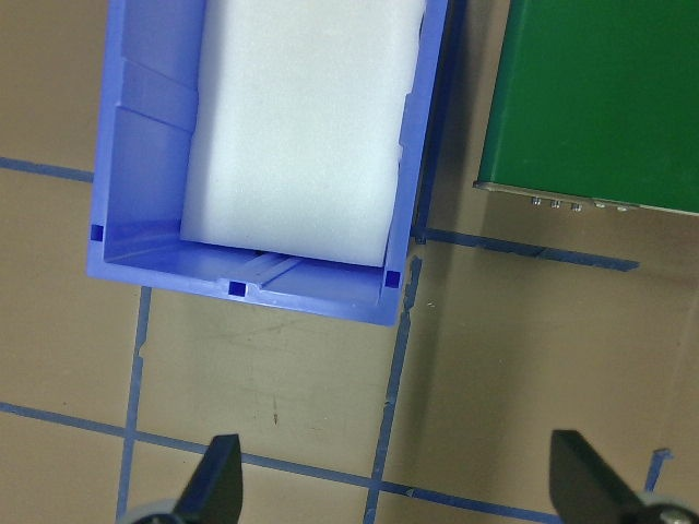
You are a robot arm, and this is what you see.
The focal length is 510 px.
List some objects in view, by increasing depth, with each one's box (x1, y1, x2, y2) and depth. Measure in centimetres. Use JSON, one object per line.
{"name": "green metal box", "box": [475, 0, 699, 214], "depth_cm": 34.4}
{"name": "blue plastic bin", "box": [87, 0, 448, 325], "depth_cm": 34.8}
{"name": "white foam block", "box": [181, 0, 425, 266], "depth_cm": 40.8}

